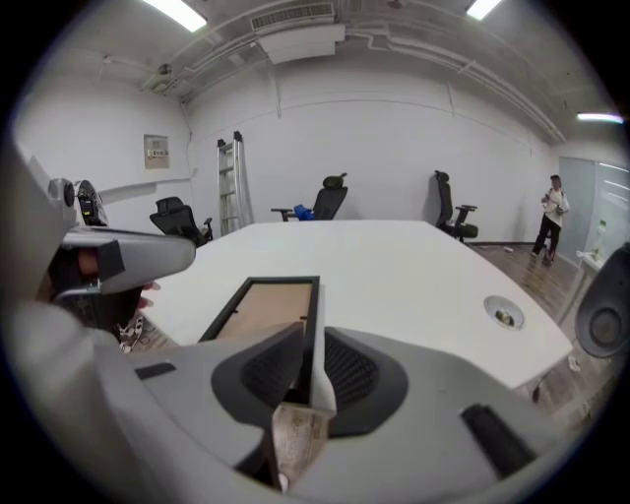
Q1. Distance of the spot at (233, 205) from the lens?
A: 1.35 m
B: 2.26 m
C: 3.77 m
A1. B

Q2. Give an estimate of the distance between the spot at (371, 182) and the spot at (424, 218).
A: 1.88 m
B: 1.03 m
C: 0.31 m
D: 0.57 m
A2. B

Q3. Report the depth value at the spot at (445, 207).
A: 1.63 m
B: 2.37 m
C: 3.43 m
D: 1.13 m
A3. A

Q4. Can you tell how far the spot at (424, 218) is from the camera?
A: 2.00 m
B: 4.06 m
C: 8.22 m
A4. A

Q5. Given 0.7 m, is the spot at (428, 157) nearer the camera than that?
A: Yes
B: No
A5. B

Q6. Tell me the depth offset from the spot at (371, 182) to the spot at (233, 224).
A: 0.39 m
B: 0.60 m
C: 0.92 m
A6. A

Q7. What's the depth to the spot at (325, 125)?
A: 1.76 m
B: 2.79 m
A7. A

